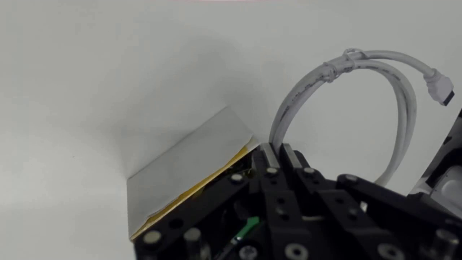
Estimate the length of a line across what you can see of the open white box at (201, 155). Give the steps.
Physical size ≈ 17.1 cm
Endpoints: (128, 211), (244, 123)
Size in pixels = sqrt((244 - 128)^2 + (211 - 123)^2) = 146 px
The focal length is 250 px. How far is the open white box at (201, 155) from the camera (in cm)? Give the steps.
Distance from the camera = focal length * physical size / size in pixels = 250 * 17.1 / 146 = 29.3 cm
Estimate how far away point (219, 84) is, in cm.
32.2
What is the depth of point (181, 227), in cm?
8.9
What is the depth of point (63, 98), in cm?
26.6
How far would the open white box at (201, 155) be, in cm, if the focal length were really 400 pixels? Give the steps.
Distance from the camera = focal length * physical size / size in pixels = 400 * 17.1 / 146 = 46.8 cm
